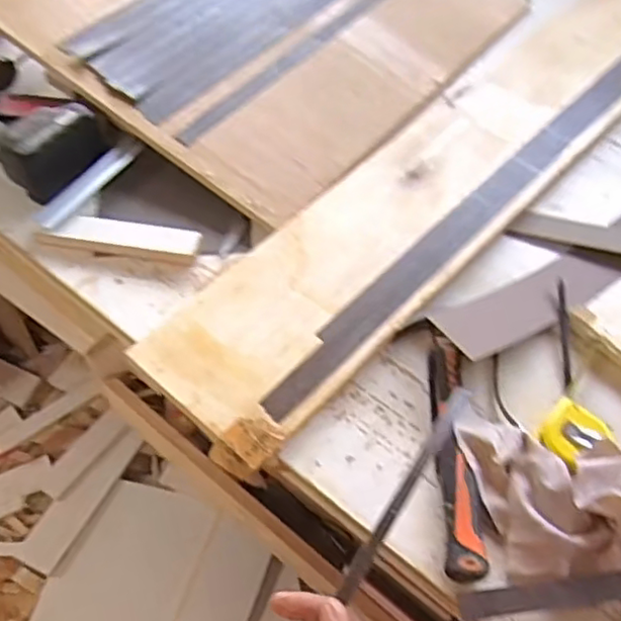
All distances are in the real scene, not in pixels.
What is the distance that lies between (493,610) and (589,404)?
0.797 feet

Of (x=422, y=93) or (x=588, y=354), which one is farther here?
(x=422, y=93)

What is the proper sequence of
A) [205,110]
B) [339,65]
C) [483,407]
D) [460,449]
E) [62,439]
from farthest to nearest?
[62,439]
[339,65]
[205,110]
[483,407]
[460,449]

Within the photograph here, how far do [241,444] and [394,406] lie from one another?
161mm

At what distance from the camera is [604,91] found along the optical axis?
0.925m

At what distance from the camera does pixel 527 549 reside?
55.8cm

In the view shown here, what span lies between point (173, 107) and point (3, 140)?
20.5 cm

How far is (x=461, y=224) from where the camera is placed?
757 mm

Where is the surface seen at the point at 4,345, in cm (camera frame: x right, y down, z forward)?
(-72.2, 8.3, 149.2)

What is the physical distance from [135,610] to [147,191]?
2.584 ft

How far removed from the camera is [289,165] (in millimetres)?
804

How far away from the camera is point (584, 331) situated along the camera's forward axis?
70.4 cm

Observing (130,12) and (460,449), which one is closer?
(460,449)

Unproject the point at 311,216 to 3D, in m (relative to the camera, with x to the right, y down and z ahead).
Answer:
(-0.001, -0.104, 0.757)

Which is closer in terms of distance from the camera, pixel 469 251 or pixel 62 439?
pixel 469 251

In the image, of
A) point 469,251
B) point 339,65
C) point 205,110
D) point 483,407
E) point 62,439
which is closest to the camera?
point 483,407

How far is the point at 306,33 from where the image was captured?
3.056 ft

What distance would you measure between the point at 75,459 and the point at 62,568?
225 millimetres

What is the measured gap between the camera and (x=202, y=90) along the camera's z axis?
0.841 m

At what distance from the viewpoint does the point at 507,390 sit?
0.666 m

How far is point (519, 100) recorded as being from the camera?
908mm

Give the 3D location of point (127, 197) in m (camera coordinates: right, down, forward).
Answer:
(-0.223, -0.135, 0.796)

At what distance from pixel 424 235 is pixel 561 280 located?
6.09 inches
